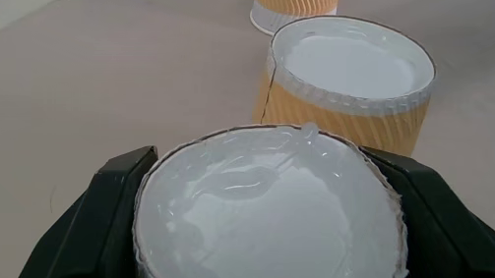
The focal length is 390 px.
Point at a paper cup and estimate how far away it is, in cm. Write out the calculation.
Position in the image: (270, 233)
Endpoints: (134, 245), (404, 245)
Span in pixels = 404 − 134 = 270 px
Physical span ≈ 4.5 cm
Distance = focal length × physical span ÷ span in pixels = 390 × 4.5 ÷ 270 = 6.5 cm
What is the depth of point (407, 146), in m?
0.13
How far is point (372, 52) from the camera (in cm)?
12.8
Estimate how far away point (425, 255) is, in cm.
6.5
